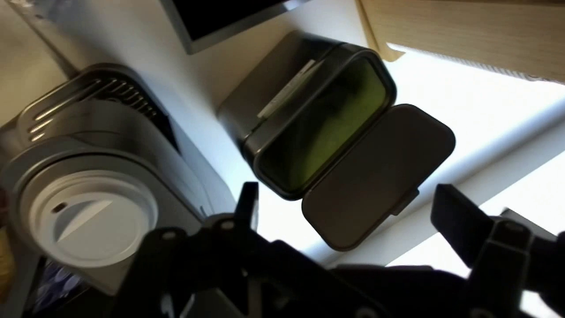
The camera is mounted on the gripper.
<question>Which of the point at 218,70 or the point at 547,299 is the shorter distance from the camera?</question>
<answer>the point at 547,299</answer>
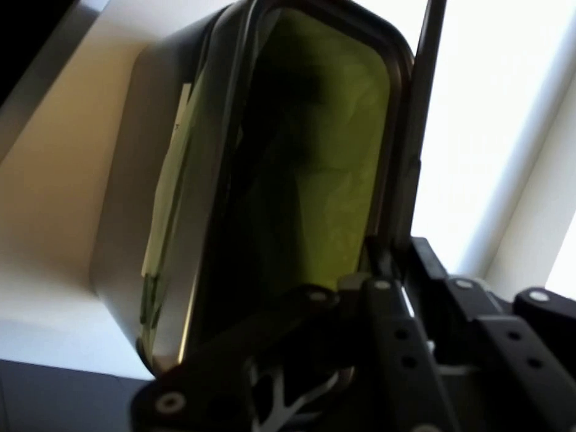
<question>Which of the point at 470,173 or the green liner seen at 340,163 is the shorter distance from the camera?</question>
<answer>the green liner seen at 340,163</answer>
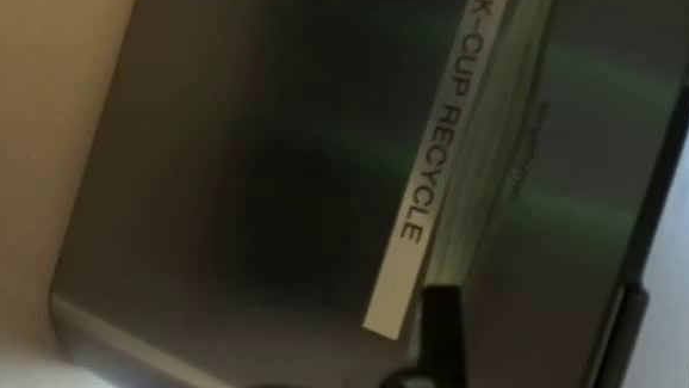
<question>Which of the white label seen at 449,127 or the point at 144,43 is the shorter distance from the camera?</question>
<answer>the white label seen at 449,127</answer>
